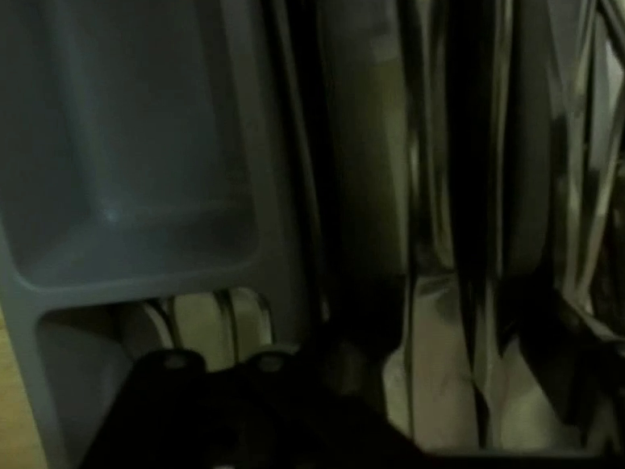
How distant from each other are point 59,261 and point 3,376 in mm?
71

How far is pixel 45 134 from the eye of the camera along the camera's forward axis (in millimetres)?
163

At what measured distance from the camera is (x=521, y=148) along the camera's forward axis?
0.142 metres

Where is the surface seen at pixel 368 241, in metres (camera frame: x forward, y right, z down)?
(0.148, 0.014, 0.002)

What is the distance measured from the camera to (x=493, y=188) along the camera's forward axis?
144 mm

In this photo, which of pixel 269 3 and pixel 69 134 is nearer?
pixel 269 3

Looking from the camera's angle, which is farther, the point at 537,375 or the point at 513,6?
the point at 537,375

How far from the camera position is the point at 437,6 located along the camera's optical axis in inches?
5.22

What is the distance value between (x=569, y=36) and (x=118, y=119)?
127mm

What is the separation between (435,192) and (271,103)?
4.4 centimetres

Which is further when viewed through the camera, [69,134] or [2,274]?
[69,134]

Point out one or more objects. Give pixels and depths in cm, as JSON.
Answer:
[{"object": "butter knife", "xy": [446, 367], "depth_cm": 15.8}, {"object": "grey cutlery tray", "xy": [135, 290], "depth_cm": 14.4}]

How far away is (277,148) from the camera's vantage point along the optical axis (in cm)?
14.2

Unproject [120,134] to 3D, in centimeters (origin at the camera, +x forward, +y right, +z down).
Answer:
(17.7, -5.6, -2.9)

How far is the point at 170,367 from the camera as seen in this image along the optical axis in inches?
4.47

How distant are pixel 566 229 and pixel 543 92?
0.043 meters

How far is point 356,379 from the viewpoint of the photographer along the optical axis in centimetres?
15.5

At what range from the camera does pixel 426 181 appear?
5.55 inches
